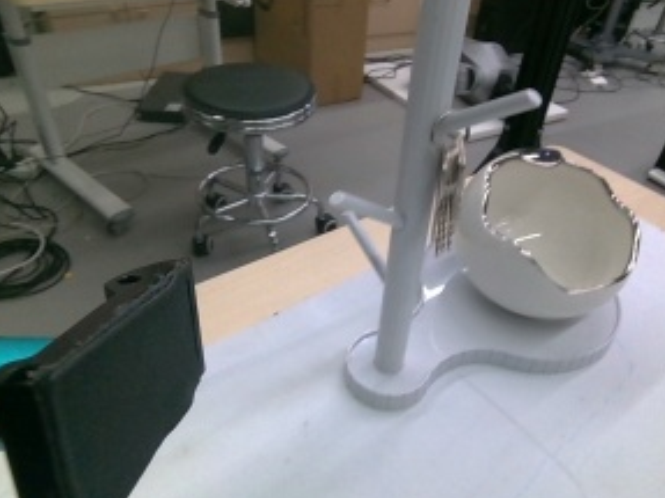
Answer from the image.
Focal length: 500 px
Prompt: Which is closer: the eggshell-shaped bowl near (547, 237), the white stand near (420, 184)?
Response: I'd say the white stand.

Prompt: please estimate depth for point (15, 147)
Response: Roughly 175.2 centimeters.

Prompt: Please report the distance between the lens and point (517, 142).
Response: It's roughly 136.9 centimeters from the lens.

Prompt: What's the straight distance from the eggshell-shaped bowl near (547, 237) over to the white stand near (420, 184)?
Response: Just about 20.9 centimeters.

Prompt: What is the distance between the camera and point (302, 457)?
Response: The camera is 29.9 centimeters from point (302, 457).

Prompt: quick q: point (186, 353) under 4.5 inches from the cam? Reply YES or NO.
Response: YES

